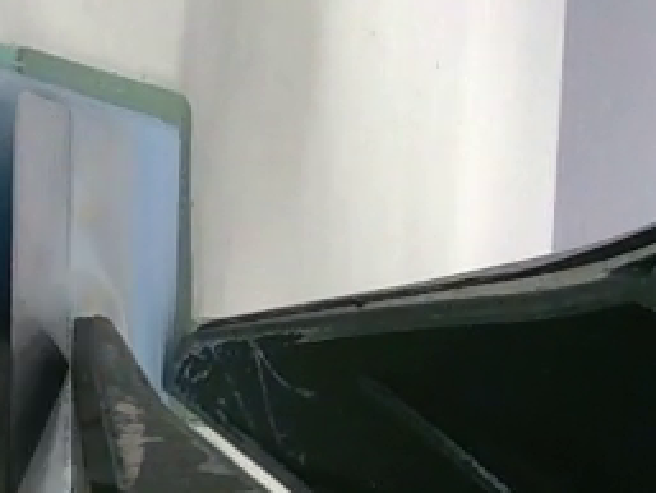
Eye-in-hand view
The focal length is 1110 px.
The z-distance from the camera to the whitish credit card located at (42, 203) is 14.0 cm.
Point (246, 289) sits 24.4 cm from the camera.
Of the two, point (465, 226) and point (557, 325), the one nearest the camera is point (557, 325).
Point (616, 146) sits 73.6 cm from the camera.
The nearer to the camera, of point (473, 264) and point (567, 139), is point (473, 264).
